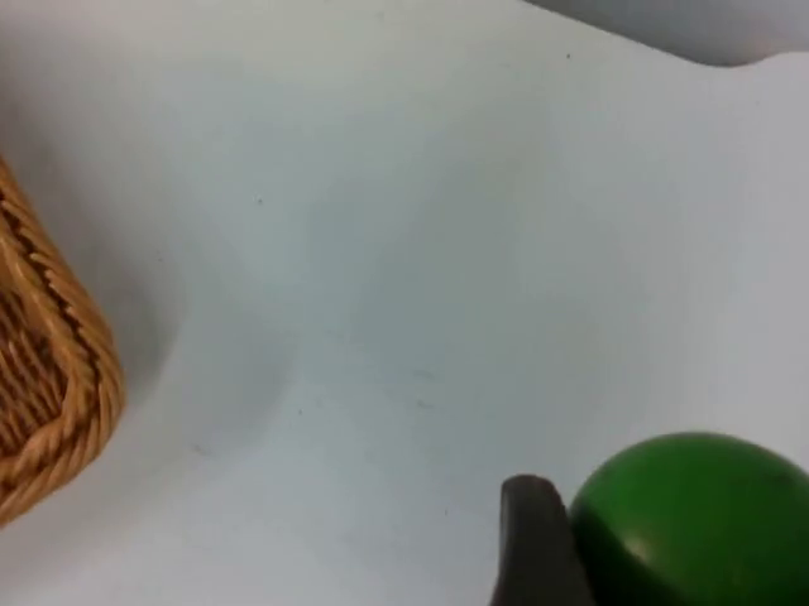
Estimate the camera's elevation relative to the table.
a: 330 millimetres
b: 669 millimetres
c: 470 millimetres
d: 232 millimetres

a

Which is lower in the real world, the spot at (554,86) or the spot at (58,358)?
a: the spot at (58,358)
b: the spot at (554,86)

b

